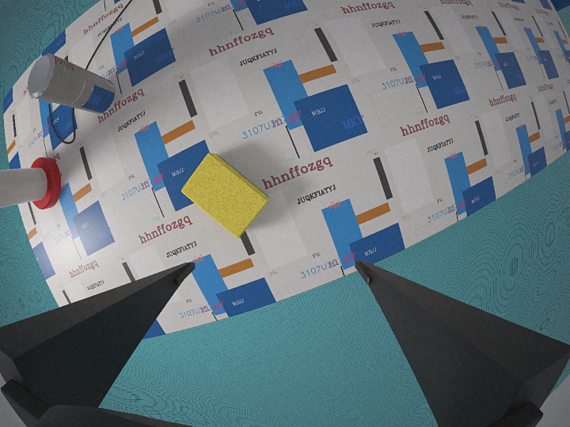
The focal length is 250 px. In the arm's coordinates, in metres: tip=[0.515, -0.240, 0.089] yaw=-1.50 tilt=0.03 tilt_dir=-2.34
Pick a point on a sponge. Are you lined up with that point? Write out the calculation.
Sponge: pixel (225, 194)
Where the gripper would land: (278, 217)
Error right in the image ≈ -0.058 m
Error up in the image ≈ 0.033 m
Image right, in the arm's axes = (cos(yaw), sin(yaw)) = (cos(-1.50), sin(-1.50)) = (0.071, -0.997)
Image up, in the arm's axes = (-sin(yaw), cos(yaw)) = (0.997, 0.071)
Move = error right × image right + error up × image up = -0.058 × (0.071, -0.997) + 0.033 × (0.997, 0.071) = (0.029, 0.060) m
Target = tip + move = (0.515, -0.240) + (0.029, 0.060) = (0.544, -0.180) m
Distance to move = √(0.029² + 0.060²) = 0.067 m
Lined up (within 0.02 m)? 0.067 ≥ 0.02, so no
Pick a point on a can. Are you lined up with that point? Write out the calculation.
Can: pixel (70, 85)
Where the gripper would land: (278, 217)
Error right in the image ≈ -0.235 m
Error up in the image ≈ 0.176 m
Image right, in the arm's axes = (cos(yaw), sin(yaw)) = (cos(-1.50), sin(-1.50)) = (0.071, -0.997)
Image up, in the arm's axes = (-sin(yaw), cos(yaw)) = (0.997, 0.071)
Move = error right × image right + error up × image up = -0.235 × (0.071, -0.997) + 0.176 × (0.997, 0.071) = (0.159, 0.247) m
Target = tip + move = (0.515, -0.240) + (0.159, 0.247) = (0.674, 0.007) m
Distance to move = √(0.159² + 0.247²) = 0.294 m
Lined up (within 0.02 m)? 0.294 ≥ 0.02, so no
